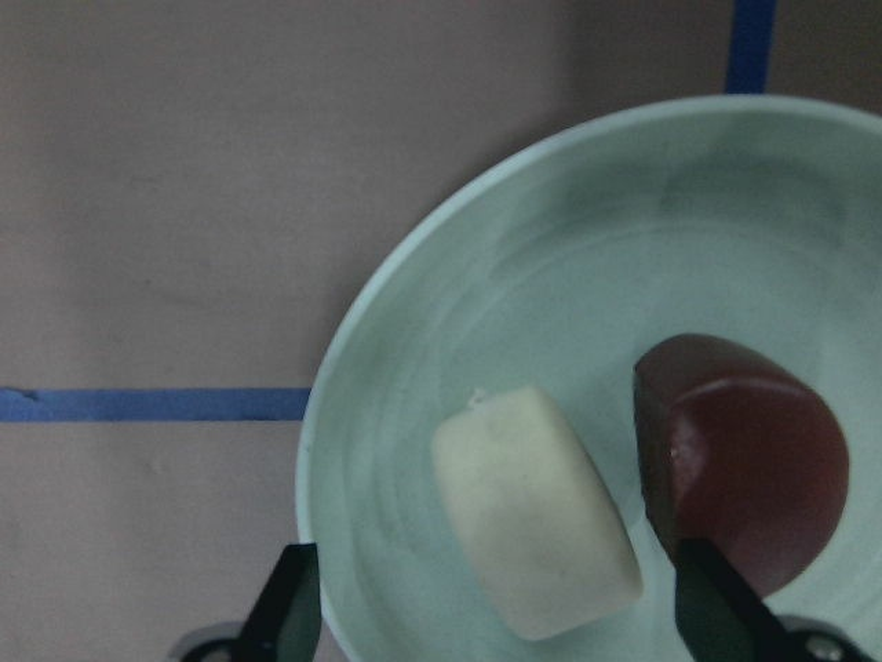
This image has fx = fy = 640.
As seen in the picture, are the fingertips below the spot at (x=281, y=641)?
No.
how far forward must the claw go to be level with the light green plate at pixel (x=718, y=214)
0.8cm or so.
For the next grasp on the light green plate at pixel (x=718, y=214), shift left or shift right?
I'm going with right.
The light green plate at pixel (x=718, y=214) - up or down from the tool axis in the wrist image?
Up in the wrist-cam view.
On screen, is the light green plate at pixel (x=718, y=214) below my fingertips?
No.
